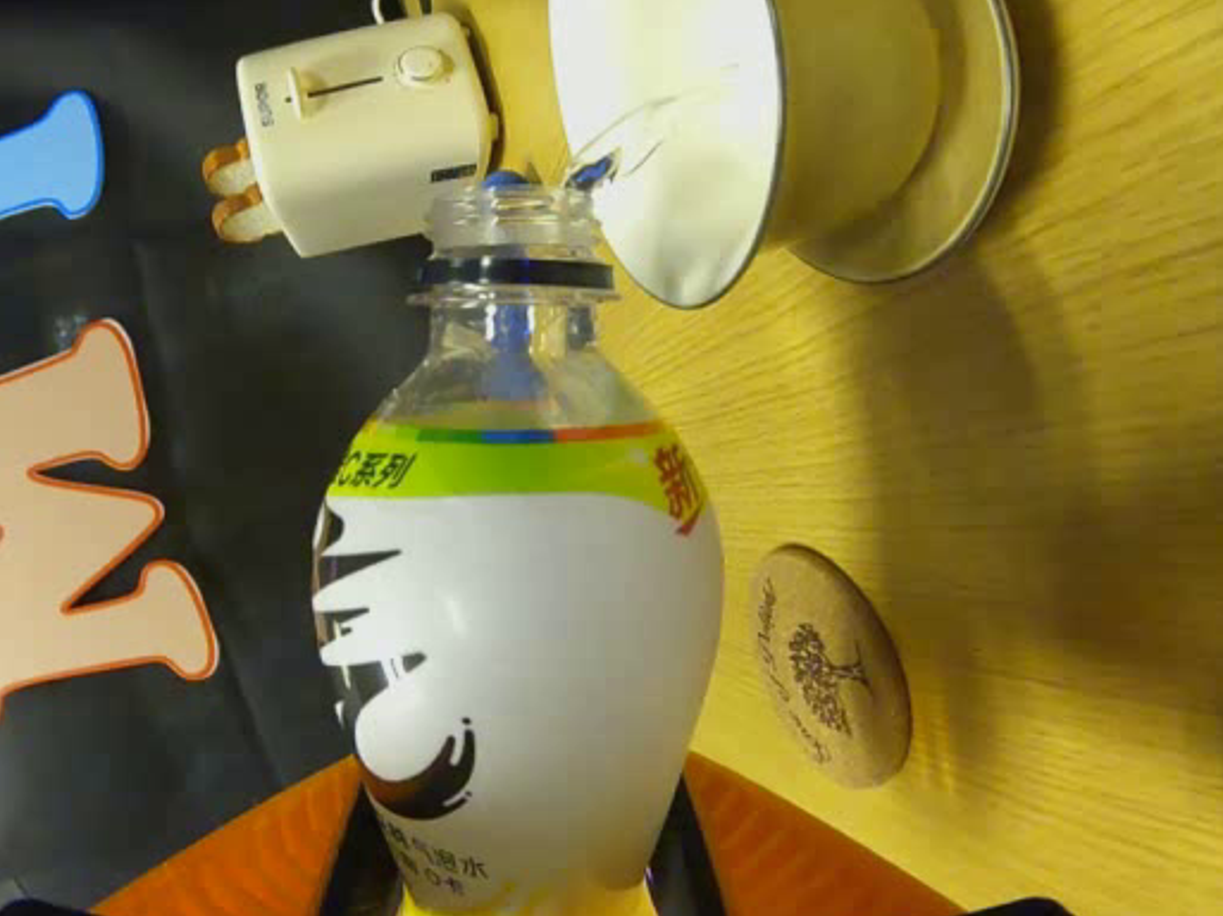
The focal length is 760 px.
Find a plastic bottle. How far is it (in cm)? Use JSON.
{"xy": [513, 521], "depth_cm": 8.9}
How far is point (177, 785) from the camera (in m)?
0.633
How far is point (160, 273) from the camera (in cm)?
67.3
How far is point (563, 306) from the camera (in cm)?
10.4
